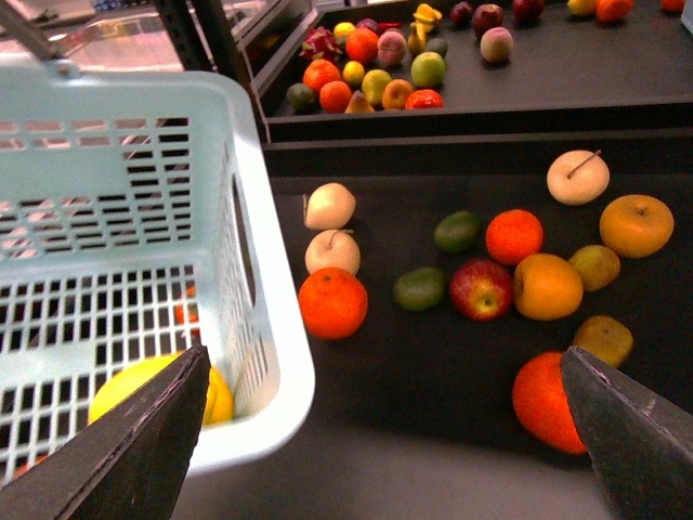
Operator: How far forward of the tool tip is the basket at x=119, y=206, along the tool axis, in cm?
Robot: 27.5 cm
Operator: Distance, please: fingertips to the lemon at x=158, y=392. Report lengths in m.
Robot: 0.047 m
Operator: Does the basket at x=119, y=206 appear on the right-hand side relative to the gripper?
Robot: no
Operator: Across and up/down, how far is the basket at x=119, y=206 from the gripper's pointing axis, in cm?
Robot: 20.8 cm left and 7.4 cm down
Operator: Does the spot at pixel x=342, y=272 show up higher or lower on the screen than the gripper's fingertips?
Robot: higher
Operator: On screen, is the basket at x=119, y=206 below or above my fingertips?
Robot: above
